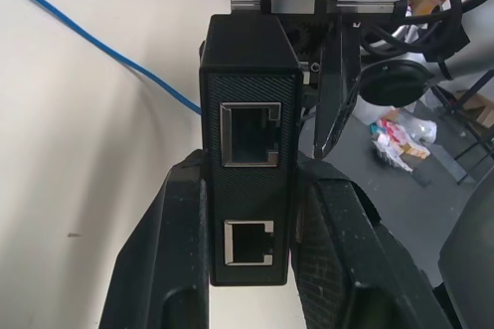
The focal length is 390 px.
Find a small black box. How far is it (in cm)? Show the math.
Location: (250, 76)
Endpoints: (204, 148), (296, 148)
Apparent size = 296 - 204 = 92 px
True size ~ 2.0 cm
Depth = focal length * true size / apparent size = 390 * 2.0 / 92 = 8.5 cm
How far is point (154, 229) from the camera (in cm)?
6.8
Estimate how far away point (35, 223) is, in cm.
20.2
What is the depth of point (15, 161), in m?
0.223
